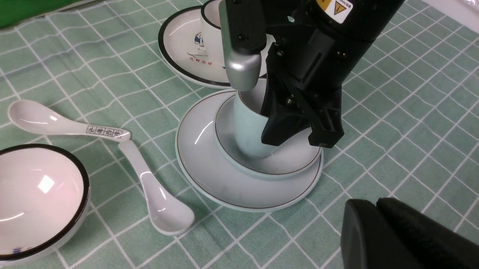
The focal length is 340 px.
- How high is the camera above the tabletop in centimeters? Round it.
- 35 cm.
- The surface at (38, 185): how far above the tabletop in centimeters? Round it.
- 2 cm.
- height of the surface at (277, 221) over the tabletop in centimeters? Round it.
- 0 cm.
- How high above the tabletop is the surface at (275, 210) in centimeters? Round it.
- 2 cm.
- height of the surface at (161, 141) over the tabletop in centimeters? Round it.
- 0 cm.
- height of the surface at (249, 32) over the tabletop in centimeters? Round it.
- 21 cm.
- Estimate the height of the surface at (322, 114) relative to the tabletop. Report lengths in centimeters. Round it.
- 16 cm.
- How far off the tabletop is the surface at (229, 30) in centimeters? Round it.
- 20 cm.
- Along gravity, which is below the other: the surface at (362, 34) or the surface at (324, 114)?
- The surface at (324, 114).
